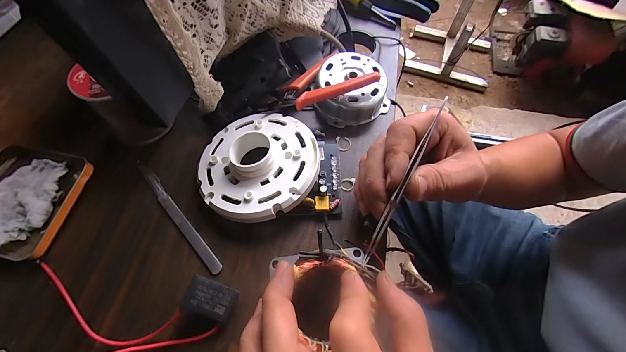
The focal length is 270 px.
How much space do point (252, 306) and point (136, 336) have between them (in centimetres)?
8.5

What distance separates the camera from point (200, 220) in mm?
242

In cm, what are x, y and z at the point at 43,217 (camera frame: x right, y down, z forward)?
(-23.8, 3.6, 23.6)

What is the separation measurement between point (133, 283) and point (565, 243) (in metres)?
0.503

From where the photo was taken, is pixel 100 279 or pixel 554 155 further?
pixel 554 155

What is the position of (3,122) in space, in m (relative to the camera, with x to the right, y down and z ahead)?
(-0.336, -0.058, 0.291)

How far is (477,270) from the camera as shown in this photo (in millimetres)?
428

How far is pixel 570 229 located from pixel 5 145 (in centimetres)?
66.9

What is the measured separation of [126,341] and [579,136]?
473mm

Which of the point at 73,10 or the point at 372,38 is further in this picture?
the point at 372,38

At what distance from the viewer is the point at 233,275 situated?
0.222 metres

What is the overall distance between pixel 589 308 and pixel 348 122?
1.031 ft

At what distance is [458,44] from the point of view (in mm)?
1321

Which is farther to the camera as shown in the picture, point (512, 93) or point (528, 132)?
point (512, 93)

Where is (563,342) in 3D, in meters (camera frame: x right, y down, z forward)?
(0.263, 0.175, 0.281)

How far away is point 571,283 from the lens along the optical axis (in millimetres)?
309

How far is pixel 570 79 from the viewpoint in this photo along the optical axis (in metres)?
1.398

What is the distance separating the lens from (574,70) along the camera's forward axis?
1.387 metres

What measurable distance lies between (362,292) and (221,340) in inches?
4.68

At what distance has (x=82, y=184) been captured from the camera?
0.254 meters

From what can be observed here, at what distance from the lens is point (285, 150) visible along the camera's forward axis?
9.93 inches

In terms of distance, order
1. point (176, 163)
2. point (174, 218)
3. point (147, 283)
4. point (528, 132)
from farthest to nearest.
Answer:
point (528, 132), point (176, 163), point (174, 218), point (147, 283)

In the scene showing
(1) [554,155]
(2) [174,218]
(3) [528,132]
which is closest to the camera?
(2) [174,218]
